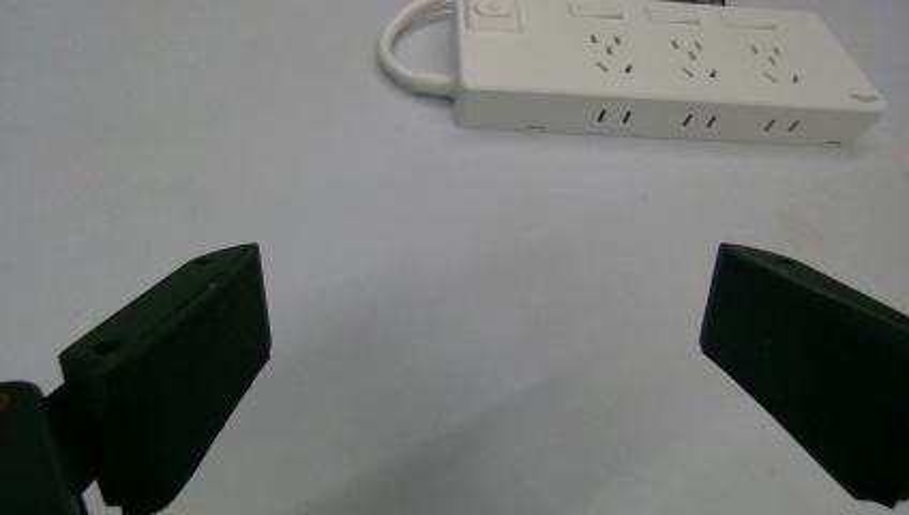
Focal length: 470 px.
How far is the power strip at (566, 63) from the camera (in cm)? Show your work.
True span ≈ 25.3 cm
Edges: (377, 53), (868, 79)
Span in the image = √((868 − 377)² + (79 − 53)²) = 492 px
Distance from the camera = focal length × true span / span in the image = 470 × 25.3 / 492 = 24.2 cm
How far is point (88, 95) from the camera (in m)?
0.222
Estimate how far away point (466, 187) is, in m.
0.211
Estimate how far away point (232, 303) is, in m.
0.080
